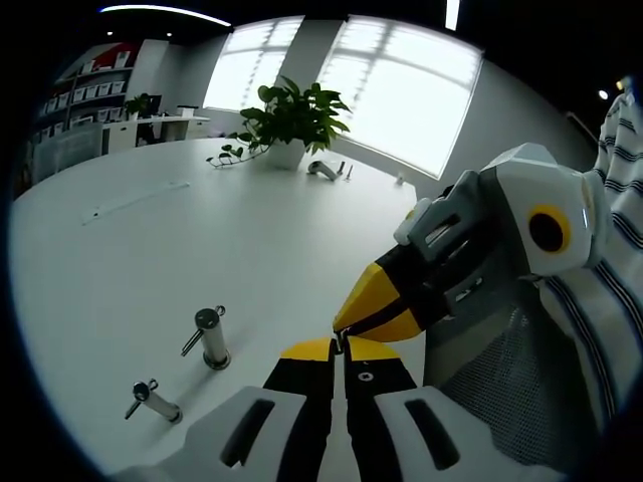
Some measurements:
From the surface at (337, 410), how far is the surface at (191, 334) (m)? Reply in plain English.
The segment joining the surface at (337, 410) and the surface at (191, 334) has a length of 0.155 m.
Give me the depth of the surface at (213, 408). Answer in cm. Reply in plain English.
The depth of the surface at (213, 408) is 11.2 cm.
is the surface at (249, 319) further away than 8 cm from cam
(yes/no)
yes
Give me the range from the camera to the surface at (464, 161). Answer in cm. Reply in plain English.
The surface at (464, 161) has a depth from the camera of 186.8 cm.
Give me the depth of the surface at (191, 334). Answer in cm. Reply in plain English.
Relative to the camera, the surface at (191, 334) sits at a depth of 15.9 cm.
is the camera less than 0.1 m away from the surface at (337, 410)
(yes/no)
no
